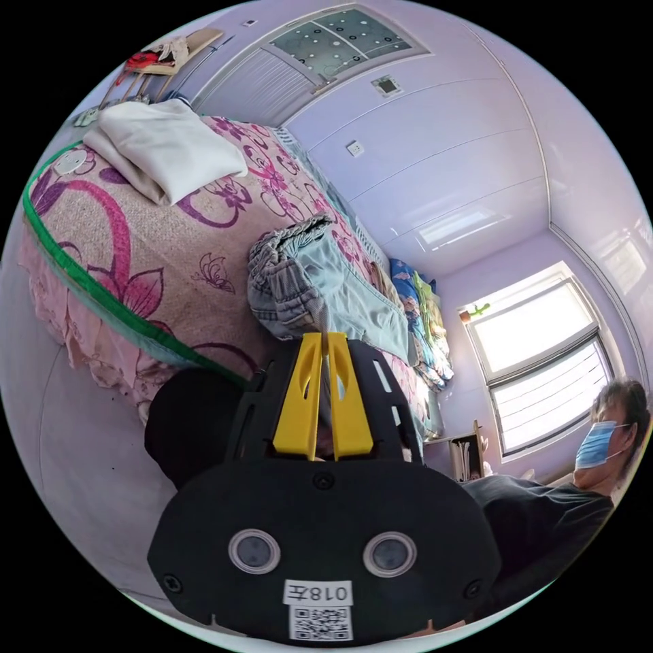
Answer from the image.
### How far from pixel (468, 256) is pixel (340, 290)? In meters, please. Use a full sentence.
The distance separating pixel (340, 290) and pixel (468, 256) is roughly 2.41 meters.

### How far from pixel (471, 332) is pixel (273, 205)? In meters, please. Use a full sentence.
The distance separating pixel (273, 205) and pixel (471, 332) is roughly 2.29 meters.

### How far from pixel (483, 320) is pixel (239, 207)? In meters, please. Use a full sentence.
The distance separating pixel (239, 207) and pixel (483, 320) is roughly 2.48 meters.

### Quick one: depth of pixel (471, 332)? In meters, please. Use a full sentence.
The camera sees pixel (471, 332) at a depth of 1.84 meters.

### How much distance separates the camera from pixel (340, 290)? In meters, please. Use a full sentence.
The distance between the camera and pixel (340, 290) comes out to 0.69 meters.

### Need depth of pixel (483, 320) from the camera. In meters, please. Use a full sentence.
Pixel (483, 320) has a depth from the camera of 1.79 meters.

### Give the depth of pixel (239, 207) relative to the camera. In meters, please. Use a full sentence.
The camera depth at pixel (239, 207) is 0.36 meters.

